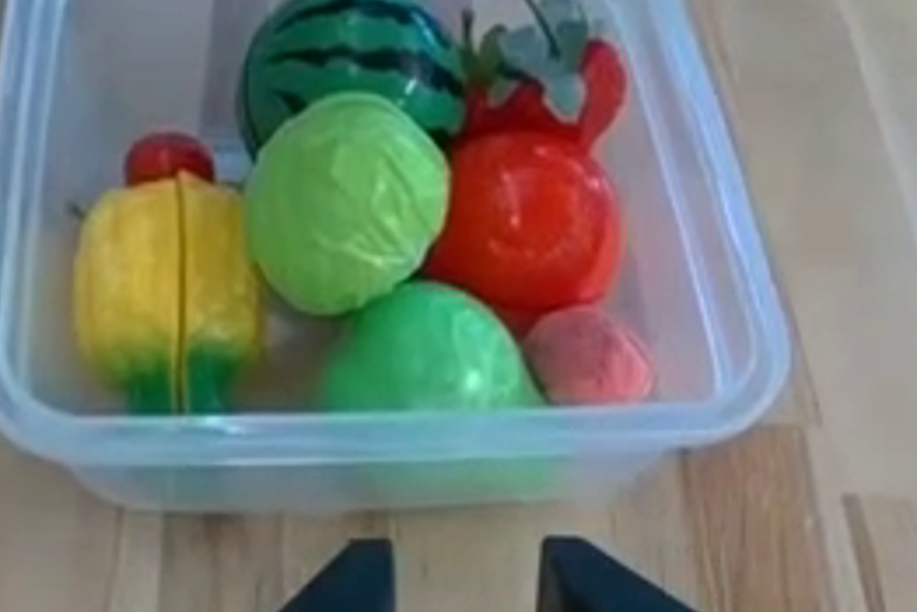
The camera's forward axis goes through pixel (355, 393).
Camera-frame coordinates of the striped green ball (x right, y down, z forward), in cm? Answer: (-0.4, -9.3, 29.4)
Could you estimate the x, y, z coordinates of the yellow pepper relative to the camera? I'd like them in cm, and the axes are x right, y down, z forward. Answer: (-4.7, -3.1, 26.9)
